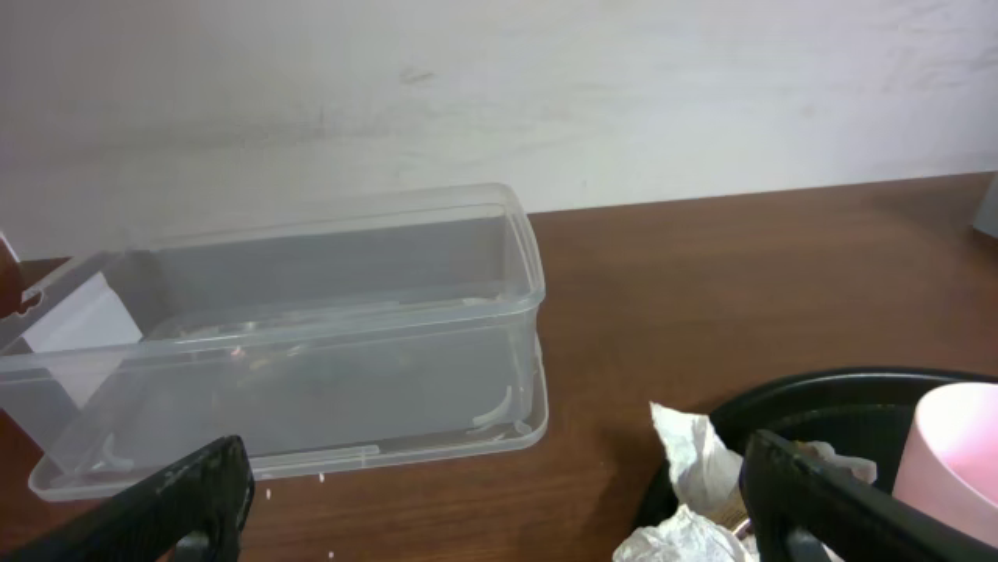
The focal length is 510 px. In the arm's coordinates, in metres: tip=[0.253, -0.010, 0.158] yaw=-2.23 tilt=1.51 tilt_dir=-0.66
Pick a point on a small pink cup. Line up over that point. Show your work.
Small pink cup: pixel (947, 473)
Spot straight below the gripper: below the image
Error right in the image ≈ 0.157 m
Error up in the image ≈ 0.057 m
Image right, in the arm's axes = (cos(yaw), sin(yaw)) = (cos(-2.23), sin(-2.23)) = (-0.612, -0.790)
Image up, in the arm's axes = (-sin(yaw), cos(yaw)) = (0.790, -0.612)
Move = error right * image right + error up * image up = 0.157 * (-0.612, -0.790) + 0.057 * (0.790, -0.612) = (-0.051, -0.159) m
New position = tip + move = (0.253, -0.010) + (-0.051, -0.159) = (0.202, -0.169) m
Length of the move = sqrt((-0.051)^2 + (-0.159)^2) = 0.167 m
Lined up already (within 0.02 m)? 0.167 >= 0.02, so no
